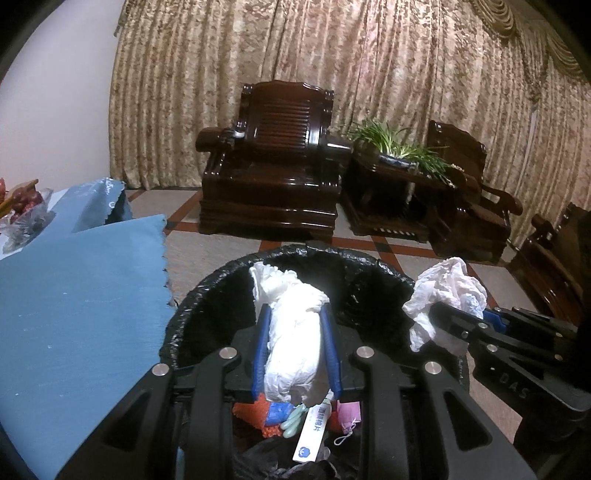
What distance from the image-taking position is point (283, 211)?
120.9 centimetres

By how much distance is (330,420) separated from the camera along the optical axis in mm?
299

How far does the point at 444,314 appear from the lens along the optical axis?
0.13 metres

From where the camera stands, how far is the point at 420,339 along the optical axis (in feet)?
0.48

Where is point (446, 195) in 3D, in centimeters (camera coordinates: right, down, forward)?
(107.8, -40.1, 133.0)

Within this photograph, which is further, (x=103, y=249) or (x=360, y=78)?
(x=360, y=78)

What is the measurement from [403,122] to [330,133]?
702 millimetres

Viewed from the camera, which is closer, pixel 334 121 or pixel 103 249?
pixel 103 249

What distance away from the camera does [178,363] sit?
169 mm

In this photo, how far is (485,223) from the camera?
1.22 metres

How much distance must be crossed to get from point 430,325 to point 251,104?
5.809 feet

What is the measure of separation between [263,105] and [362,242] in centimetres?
123.0

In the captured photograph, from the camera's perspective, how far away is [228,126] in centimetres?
165.6

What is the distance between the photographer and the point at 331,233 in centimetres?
127.0

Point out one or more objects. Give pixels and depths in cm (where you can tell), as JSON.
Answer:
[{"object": "blue counter", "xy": [74, 303]}, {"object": "rolled white tissue", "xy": [292, 347], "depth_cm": 9.3}, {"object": "black-lined trash bin", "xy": [373, 281], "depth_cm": 32.1}]

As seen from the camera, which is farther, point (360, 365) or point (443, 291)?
point (443, 291)

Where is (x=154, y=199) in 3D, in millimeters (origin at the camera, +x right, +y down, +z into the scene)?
(-1241, -452, 1676)

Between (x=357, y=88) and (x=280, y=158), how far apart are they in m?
0.87
